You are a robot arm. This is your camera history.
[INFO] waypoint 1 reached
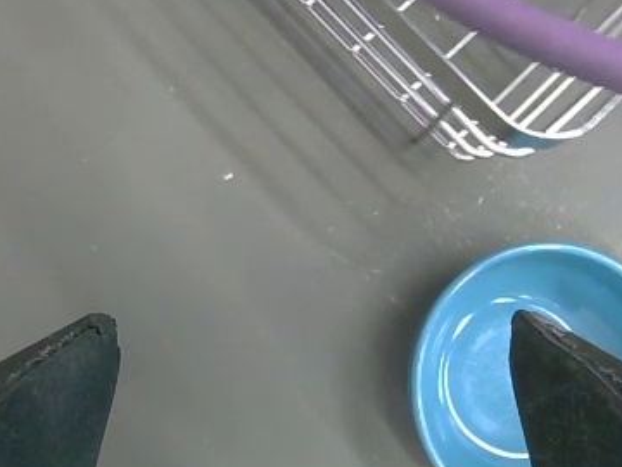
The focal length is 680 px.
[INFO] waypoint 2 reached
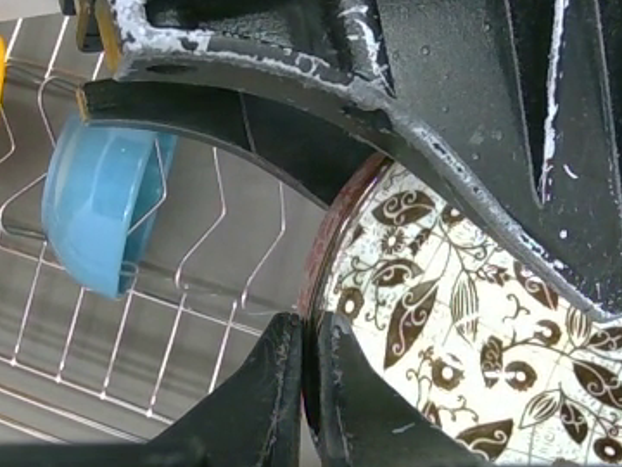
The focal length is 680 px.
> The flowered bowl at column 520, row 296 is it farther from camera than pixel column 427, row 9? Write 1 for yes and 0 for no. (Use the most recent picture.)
1
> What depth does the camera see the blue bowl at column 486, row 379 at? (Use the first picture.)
Approximately 0.305 meters.
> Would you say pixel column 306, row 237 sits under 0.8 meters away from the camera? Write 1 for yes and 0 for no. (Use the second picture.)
1
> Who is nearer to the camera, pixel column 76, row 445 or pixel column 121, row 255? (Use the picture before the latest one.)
The closer one is pixel column 76, row 445.
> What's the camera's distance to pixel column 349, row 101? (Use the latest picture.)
Its depth is about 0.113 meters.
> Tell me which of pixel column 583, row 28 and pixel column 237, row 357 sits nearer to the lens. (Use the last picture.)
It's pixel column 583, row 28.
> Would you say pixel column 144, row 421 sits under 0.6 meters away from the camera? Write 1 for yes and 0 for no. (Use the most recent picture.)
1
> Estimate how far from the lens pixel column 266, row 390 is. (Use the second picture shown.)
Its depth is about 0.098 meters.
